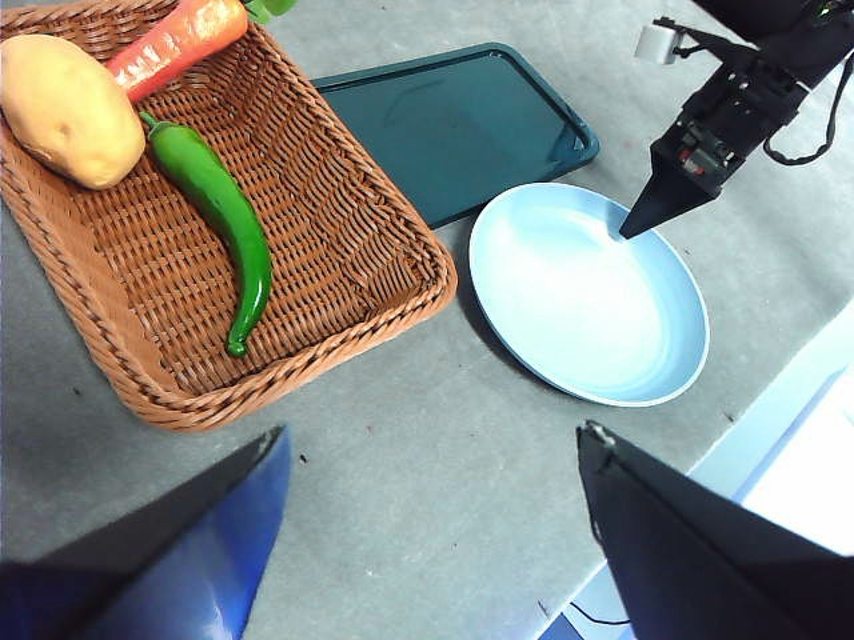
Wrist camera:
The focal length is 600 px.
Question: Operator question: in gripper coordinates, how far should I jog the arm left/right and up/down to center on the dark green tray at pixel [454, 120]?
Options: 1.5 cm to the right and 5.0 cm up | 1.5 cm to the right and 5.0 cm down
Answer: 1.5 cm to the right and 5.0 cm up

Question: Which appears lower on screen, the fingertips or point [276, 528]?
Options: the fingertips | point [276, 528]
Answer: point [276, 528]

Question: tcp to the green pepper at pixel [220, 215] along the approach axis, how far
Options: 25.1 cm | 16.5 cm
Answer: 25.1 cm

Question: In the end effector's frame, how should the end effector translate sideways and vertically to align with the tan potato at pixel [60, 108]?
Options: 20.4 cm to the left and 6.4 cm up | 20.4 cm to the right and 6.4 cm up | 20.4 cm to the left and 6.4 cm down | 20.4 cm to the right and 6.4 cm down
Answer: 20.4 cm to the left and 6.4 cm up

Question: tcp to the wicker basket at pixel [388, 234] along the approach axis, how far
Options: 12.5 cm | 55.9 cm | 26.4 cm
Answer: 26.4 cm

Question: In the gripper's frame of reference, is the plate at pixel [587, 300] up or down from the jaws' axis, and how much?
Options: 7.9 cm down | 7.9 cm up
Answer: 7.9 cm down

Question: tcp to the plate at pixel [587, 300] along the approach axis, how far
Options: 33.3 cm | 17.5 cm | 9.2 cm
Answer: 33.3 cm

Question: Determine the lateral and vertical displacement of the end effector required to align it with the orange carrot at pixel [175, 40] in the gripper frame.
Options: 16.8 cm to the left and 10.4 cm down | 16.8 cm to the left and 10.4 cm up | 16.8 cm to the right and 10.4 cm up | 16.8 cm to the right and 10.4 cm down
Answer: 16.8 cm to the left and 10.4 cm up

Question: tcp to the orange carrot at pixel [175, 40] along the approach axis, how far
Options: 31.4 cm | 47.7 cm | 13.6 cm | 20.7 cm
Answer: 31.4 cm

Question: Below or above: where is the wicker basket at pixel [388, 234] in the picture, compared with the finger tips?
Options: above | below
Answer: above

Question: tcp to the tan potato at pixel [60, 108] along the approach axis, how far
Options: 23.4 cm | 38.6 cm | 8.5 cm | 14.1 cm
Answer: 23.4 cm

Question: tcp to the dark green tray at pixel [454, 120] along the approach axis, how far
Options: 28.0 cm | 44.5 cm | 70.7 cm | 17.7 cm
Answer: 44.5 cm

